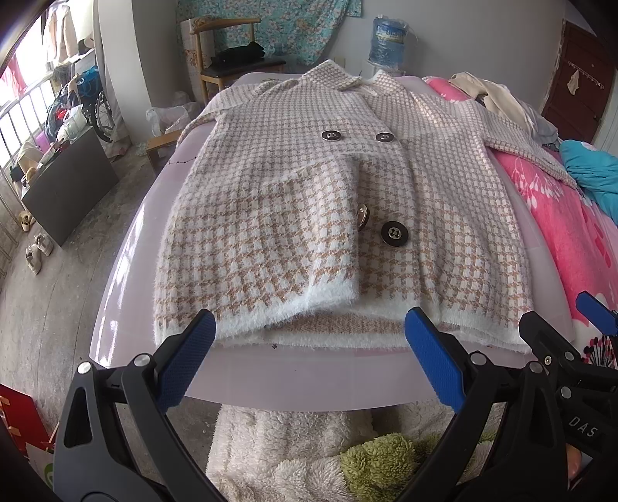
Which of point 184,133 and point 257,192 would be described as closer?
point 257,192

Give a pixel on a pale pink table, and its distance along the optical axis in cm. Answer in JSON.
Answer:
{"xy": [309, 375], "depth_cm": 16.4}

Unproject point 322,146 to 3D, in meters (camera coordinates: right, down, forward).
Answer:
(0.015, -0.130, 0.289)

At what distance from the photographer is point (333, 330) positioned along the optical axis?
0.582 feet

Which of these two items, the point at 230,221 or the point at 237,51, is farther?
the point at 237,51

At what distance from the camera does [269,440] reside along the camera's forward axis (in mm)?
137

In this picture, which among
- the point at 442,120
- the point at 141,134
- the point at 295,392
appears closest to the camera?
the point at 295,392

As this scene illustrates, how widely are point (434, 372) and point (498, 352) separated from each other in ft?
0.574

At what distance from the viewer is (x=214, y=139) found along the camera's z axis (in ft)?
0.954

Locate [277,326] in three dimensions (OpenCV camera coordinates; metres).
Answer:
(-0.026, 0.061, 0.173)

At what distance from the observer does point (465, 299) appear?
182 millimetres

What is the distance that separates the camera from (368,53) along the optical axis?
136.2 centimetres

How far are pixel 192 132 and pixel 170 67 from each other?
1460 millimetres

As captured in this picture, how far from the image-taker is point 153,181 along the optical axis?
992 millimetres

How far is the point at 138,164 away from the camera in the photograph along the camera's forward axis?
108.9 cm

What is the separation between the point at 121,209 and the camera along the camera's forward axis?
88.2 cm

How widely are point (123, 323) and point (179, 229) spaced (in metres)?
0.113

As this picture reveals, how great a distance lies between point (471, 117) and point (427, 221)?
0.364 m

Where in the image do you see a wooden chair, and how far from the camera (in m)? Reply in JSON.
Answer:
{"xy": [228, 70], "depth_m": 0.888}
